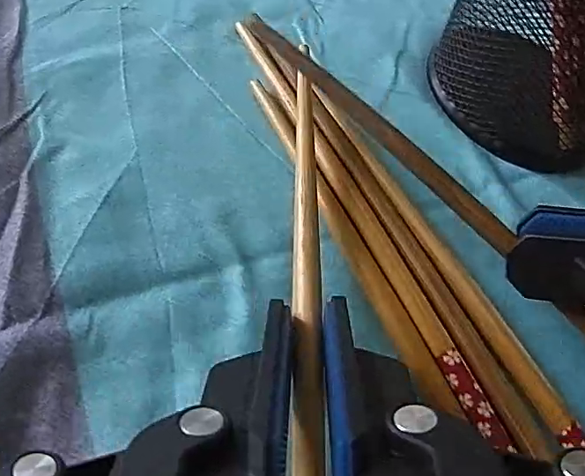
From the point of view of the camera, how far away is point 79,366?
12.3 centimetres

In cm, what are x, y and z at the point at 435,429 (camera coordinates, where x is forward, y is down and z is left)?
(7.8, 3.0, -2.2)

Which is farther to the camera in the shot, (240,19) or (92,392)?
(240,19)

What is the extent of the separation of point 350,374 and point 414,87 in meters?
0.136

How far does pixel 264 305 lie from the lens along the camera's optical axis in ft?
0.463

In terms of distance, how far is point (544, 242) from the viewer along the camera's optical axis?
0.409 feet

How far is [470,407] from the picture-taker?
0.413 feet

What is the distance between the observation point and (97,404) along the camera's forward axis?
11.9cm

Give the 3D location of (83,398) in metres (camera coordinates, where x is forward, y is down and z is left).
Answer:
(0.119, 0.039, 0.049)

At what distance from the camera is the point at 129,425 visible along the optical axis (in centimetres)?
11.8

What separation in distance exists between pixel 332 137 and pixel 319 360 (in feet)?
0.259

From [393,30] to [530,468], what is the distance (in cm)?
19.0

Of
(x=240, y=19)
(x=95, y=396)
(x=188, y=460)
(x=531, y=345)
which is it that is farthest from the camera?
(x=240, y=19)

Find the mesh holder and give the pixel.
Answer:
[573,30]

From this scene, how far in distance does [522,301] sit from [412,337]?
42mm

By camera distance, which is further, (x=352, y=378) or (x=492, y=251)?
(x=492, y=251)

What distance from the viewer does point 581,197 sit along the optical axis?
7.15 inches

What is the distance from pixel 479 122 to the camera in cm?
18.4
